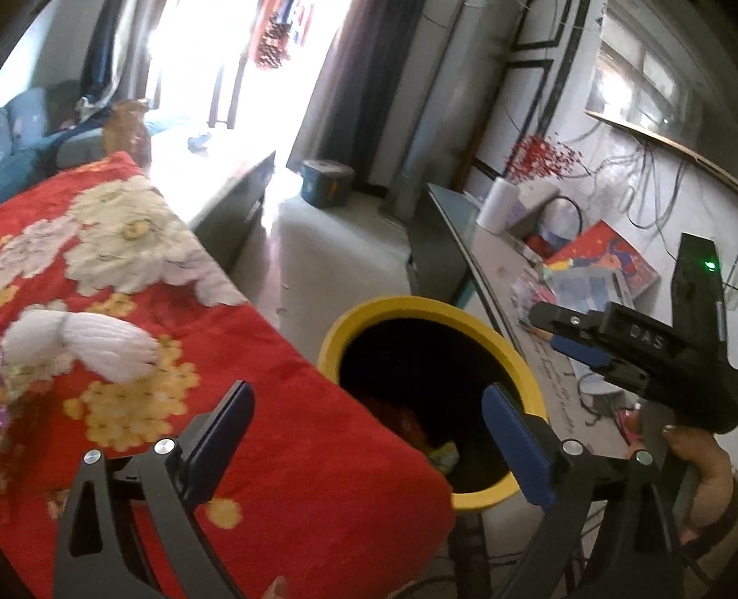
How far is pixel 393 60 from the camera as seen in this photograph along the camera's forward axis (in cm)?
142.2

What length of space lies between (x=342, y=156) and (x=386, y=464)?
1.993 metres

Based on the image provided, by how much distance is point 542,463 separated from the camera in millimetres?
61

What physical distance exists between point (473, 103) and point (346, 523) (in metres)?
1.930

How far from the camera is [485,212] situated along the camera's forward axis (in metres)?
0.971

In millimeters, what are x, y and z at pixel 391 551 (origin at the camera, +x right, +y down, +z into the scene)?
(11, 127, 107)

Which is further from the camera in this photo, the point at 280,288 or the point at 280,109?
the point at 280,109

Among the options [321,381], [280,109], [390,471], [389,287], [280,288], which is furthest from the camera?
[280,109]

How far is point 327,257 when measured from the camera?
1.365 metres

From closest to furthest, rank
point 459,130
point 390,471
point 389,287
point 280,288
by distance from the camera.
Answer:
point 390,471
point 280,288
point 389,287
point 459,130

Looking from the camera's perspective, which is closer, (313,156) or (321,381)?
(321,381)

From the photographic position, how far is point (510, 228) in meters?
1.025

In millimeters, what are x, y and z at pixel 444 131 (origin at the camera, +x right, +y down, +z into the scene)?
(443, -991, 1486)

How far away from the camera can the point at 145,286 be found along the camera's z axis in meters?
0.190

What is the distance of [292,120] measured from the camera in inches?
85.79

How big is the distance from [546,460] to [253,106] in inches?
112.26

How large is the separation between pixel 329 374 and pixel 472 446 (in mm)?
258

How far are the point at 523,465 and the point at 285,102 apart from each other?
2866 mm

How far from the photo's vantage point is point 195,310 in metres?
0.191

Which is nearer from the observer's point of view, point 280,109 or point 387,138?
point 387,138

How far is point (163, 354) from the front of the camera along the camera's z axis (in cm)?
15.7

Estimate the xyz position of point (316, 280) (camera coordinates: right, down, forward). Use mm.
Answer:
(-217, -78, 1211)

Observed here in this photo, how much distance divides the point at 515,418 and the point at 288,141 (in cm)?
236.5
